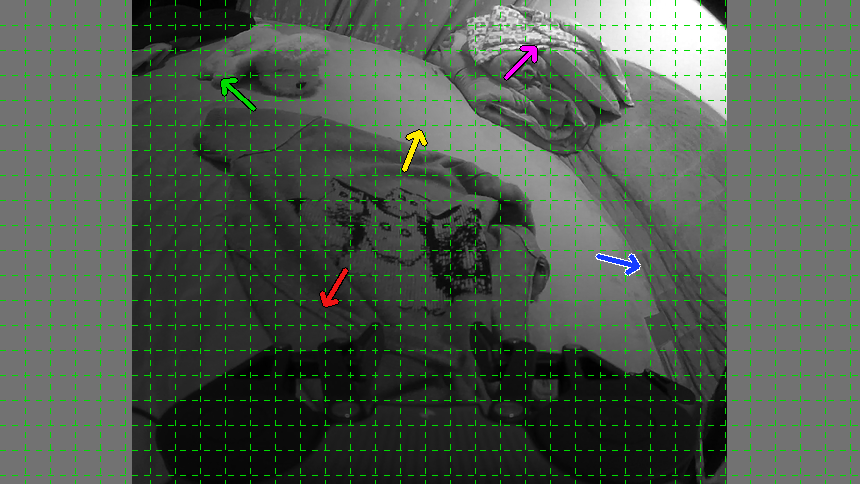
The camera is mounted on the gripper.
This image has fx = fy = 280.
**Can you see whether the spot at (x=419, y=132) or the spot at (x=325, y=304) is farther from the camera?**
the spot at (x=419, y=132)

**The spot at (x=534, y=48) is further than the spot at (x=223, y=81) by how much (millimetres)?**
366 millimetres

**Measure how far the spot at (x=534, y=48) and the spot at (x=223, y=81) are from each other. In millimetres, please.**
884 millimetres

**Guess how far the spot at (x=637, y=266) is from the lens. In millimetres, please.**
611 millimetres

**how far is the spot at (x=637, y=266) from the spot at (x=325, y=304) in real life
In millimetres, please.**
784 millimetres

